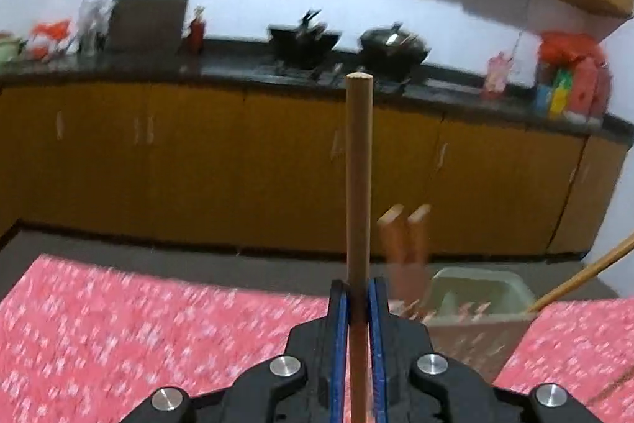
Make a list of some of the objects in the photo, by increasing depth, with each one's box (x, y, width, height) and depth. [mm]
1. green plastic container: [422, 267, 113, 50]; 342 mm
2. black cooking pot: [269, 11, 71, 59]; 1445 mm
3. black cooking pot: [360, 22, 70, 61]; 1545 mm
4. red plastic bag: [538, 32, 69, 34]; 1854 mm
5. yellow bottle: [549, 69, 23, 49]; 1895 mm
6. pink bottle: [481, 52, 33, 46]; 1904 mm

